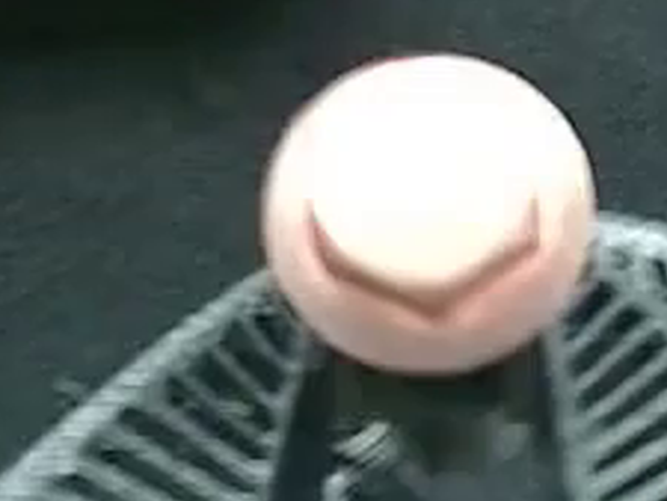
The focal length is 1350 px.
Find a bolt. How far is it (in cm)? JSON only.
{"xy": [431, 211], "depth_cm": 9.4}
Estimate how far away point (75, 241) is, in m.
0.266
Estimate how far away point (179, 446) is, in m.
0.101
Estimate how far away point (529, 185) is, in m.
0.095
